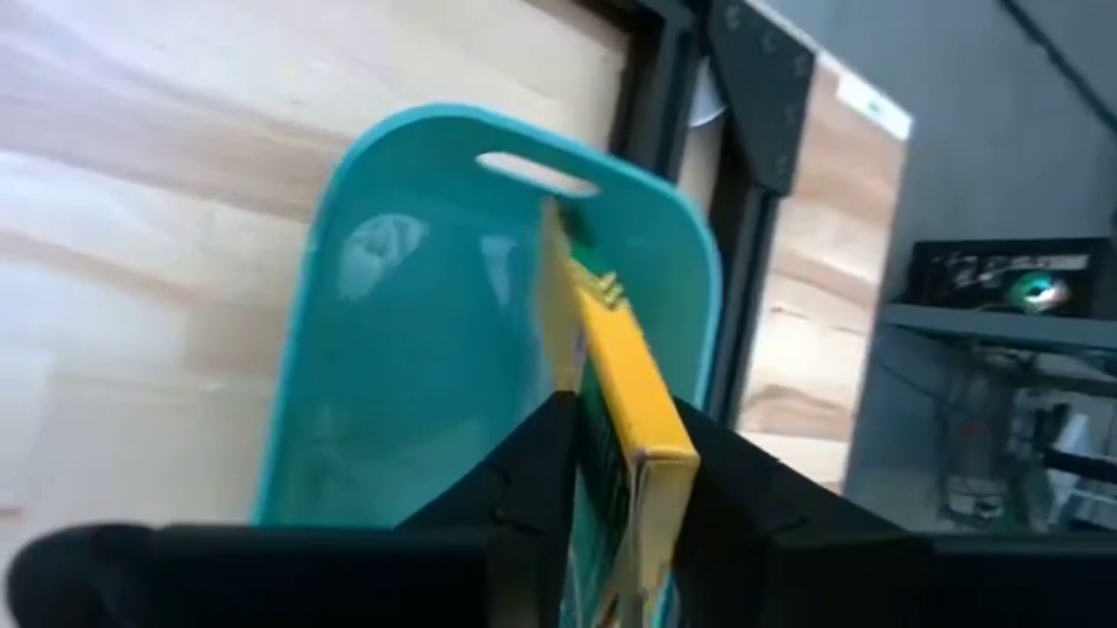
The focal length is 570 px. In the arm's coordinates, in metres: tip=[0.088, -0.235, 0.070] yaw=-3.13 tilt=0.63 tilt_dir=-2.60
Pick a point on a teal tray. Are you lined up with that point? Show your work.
Teal tray: at (411, 332)
Spot straight below the gripper: (454, 362)
Offset right in the picture ≈ -0.014 m
Offset up in the picture ≈ 0.010 m
Picture right, in the arm's axes = (cos(yaw), sin(yaw)) = (cos(-3.13), sin(-3.13)) = (-1.000, -0.012)
Picture up, in the arm's axes = (-sin(yaw), cos(yaw)) = (0.012, -1.000)
Move = offset right · picture right + offset up · picture up = -0.014 · (-1.000, -0.012) + 0.010 · (0.012, -1.000) = (0.014, -0.010) m
New position = tip + move = (0.088, -0.235) + (0.014, -0.010) = (0.102, -0.245) m
Length of the move = √(0.014² + (-0.010)²) = 0.017 m
Lined up (within 0.02 m)? 0.017 < 0.02, so yes
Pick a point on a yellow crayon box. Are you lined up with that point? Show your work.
Yellow crayon box: at (615, 419)
Spot straight below the gripper: (454, 362)
Offset right in the picture ≈ -0.016 m (measured in the arm's xy plane; from this camera angle, the point appears right of the landing spot)
Offset up in the picture ≈ 0.005 m (measured in the arm's xy plane; from this camera angle, the point appears below the landing spot)
Picture right, in the arm's axes = (cos(yaw), sin(yaw)) = (cos(-3.13), sin(-3.13)) = (-1.000, -0.012)
Picture up, in the arm's axes = (-sin(yaw), cos(yaw)) = (0.012, -1.000)
Move = offset right · picture right + offset up · picture up = -0.016 · (-1.000, -0.012) + 0.005 · (0.012, -1.000) = (0.016, -0.005) m
New position = tip + move = (0.088, -0.235) + (0.016, -0.005) = (0.104, -0.240) m
Length of the move = √(0.016² + (-0.005)²) = 0.017 m
Lined up (within 0.02 m)? 0.017 < 0.02, so yes
